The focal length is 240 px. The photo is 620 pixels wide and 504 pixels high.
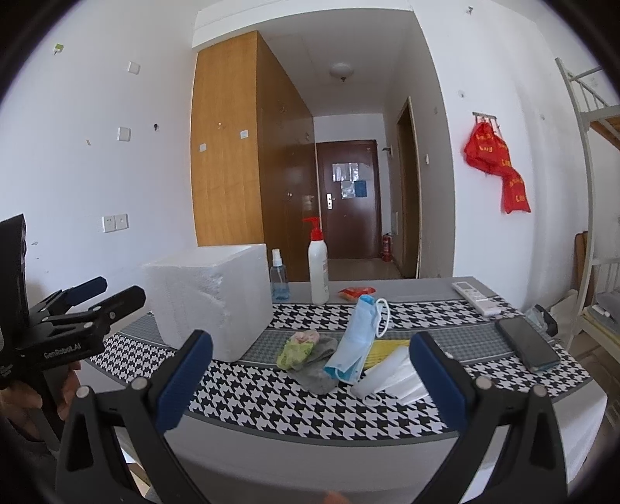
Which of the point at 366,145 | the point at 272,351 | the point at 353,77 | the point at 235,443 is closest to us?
the point at 235,443

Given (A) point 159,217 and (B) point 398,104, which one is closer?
(A) point 159,217

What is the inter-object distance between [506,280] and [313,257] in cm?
155.4

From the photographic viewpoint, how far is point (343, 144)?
361.5 centimetres

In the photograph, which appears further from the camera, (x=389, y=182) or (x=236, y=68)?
(x=389, y=182)

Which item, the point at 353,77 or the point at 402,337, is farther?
the point at 353,77

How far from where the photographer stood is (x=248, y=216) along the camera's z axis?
5.254 feet

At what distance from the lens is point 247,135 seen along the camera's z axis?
1.449m

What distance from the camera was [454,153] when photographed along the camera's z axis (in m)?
1.140

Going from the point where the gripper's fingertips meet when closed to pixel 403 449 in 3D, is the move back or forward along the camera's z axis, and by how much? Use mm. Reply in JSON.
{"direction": "forward", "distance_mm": 41}

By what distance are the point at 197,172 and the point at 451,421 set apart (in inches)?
75.88

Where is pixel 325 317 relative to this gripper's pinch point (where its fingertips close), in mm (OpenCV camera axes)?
(31, 75, 357)

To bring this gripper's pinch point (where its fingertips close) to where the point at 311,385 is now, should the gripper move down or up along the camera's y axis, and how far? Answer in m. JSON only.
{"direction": "down", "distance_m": 0.120}

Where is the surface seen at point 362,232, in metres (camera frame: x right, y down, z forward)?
(0.874, -0.540, 3.921)

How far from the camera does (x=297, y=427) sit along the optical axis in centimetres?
22.0

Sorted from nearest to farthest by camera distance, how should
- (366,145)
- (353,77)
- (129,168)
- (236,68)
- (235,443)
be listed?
(235,443) → (129,168) → (236,68) → (353,77) → (366,145)

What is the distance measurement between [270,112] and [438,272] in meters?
1.842

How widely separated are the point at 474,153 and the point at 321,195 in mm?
3014

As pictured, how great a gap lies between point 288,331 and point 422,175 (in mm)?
1976

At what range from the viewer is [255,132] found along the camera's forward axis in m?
1.435

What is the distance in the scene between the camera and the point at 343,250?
4.053 m

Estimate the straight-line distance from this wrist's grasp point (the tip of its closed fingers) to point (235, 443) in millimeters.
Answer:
187

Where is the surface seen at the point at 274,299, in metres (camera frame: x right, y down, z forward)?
(-0.091, 0.090, 0.598)

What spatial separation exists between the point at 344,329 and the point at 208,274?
10.35 inches

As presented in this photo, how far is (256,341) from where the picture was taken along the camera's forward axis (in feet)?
1.340

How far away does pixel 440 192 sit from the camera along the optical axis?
1.455m

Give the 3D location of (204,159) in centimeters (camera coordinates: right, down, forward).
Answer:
(-79.6, -79.0, 154.6)
